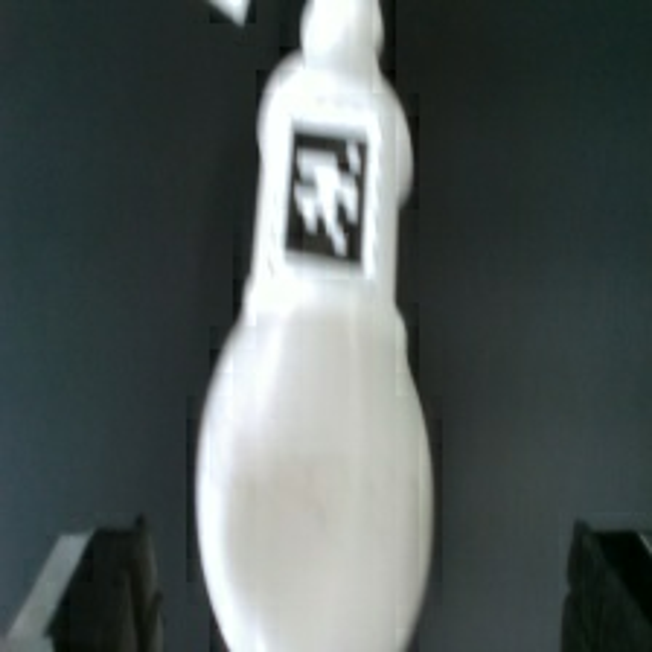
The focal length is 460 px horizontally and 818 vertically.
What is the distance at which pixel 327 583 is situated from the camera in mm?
95

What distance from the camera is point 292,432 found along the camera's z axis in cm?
9.6

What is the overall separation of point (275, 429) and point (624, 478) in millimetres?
127

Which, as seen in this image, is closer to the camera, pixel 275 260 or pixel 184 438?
pixel 275 260

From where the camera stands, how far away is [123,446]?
14.9 centimetres

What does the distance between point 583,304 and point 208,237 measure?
12.9 centimetres

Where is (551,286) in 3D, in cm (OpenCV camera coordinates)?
(7.6, -0.7, 15.9)

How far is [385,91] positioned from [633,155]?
0.104m

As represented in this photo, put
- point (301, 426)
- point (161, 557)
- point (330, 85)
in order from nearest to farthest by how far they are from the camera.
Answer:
point (301, 426), point (330, 85), point (161, 557)

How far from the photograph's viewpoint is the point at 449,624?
0.493ft

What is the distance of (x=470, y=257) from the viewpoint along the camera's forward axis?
158 mm

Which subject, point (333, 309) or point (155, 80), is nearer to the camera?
point (333, 309)

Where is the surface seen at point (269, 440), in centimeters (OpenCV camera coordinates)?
(-1.3, 1.4, 9.6)

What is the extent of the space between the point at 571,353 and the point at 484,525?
4.5 cm

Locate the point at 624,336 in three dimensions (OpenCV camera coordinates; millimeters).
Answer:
(101, 3, 159)

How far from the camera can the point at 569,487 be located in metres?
0.155

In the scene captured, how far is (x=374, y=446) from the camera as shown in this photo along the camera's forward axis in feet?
0.315

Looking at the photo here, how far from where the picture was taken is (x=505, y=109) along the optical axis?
6.38 inches

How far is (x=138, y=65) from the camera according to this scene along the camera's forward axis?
0.156 metres

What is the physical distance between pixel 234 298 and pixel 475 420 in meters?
0.084

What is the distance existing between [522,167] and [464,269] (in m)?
0.029

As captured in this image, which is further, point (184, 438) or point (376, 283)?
point (184, 438)

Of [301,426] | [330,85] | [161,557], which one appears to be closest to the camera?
[301,426]
